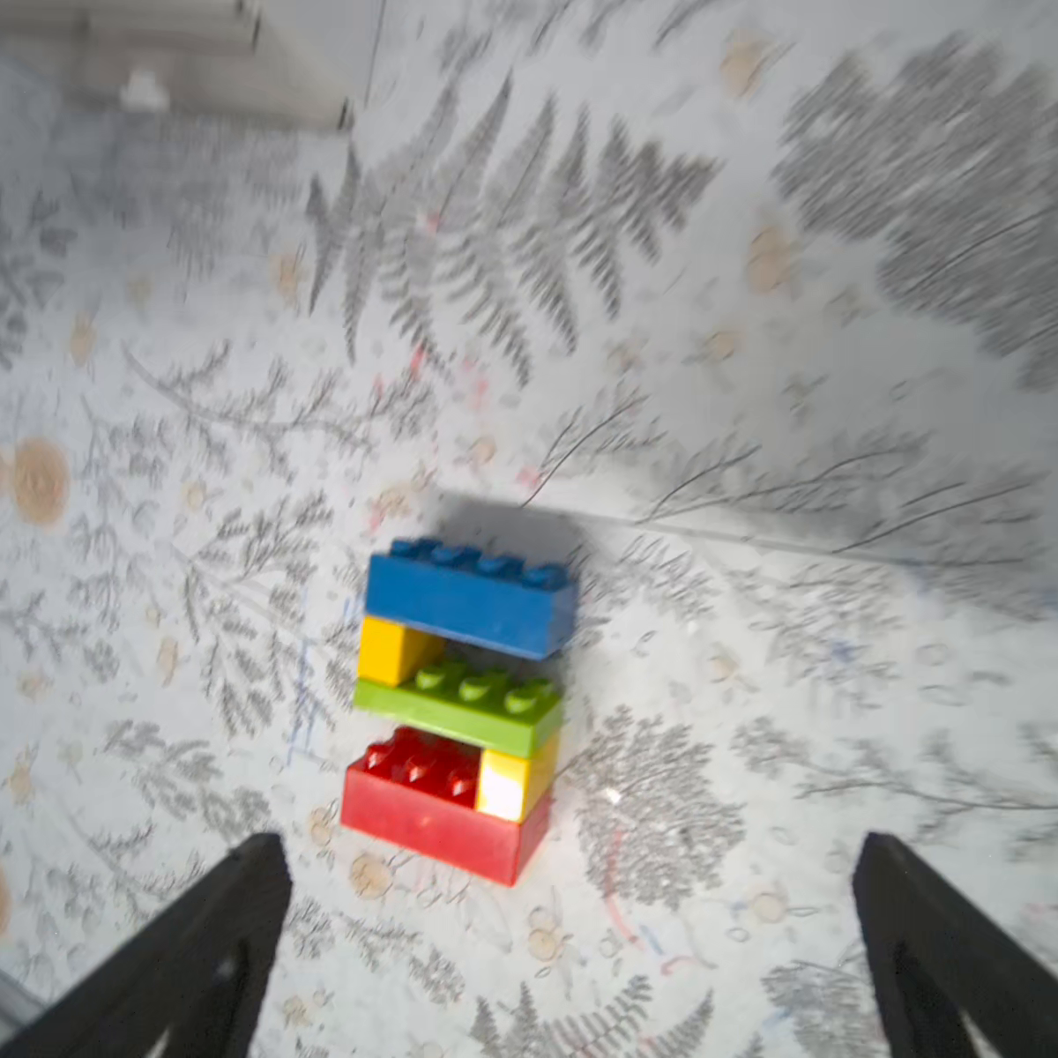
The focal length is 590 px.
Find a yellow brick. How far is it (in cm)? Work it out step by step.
Location: (398, 651)
Edge pixels: (360, 646), (429, 665)
Size in the image = √((429 − 360)² + (665 − 646)²) = 72 px
True size ≈ 2.3 cm
Distance = focal length × true size / size in the image = 590 × 2.3 / 72 = 18.8 cm
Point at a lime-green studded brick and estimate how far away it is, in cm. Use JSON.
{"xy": [469, 707], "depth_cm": 18.4}
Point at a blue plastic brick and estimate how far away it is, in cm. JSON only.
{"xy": [469, 597], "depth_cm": 18.2}
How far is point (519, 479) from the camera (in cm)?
21.0
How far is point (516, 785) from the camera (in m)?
0.180
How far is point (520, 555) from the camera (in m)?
0.210
